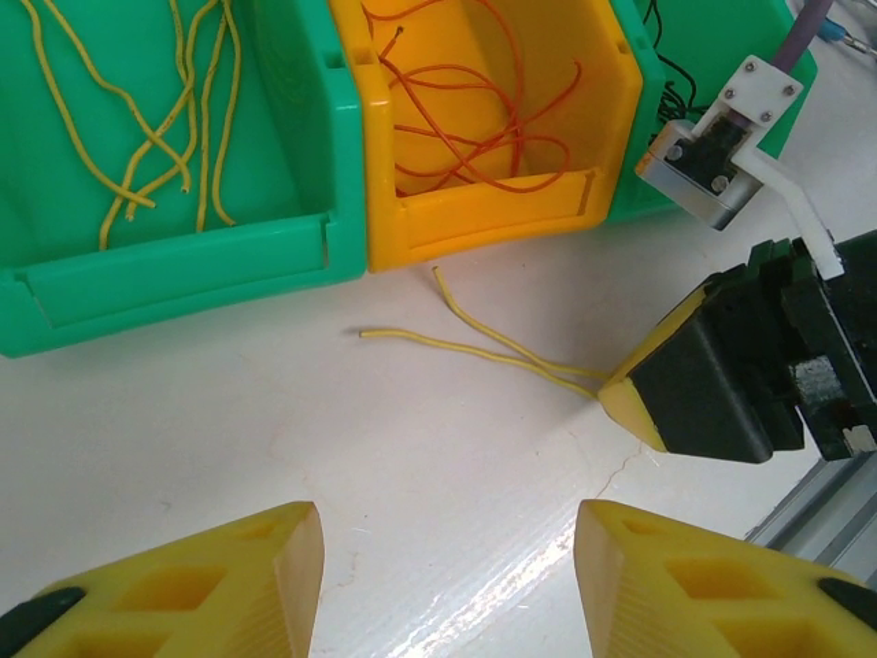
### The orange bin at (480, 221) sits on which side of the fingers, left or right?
right

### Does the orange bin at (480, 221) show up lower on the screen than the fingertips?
no

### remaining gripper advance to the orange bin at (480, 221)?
approx. 5.9 in

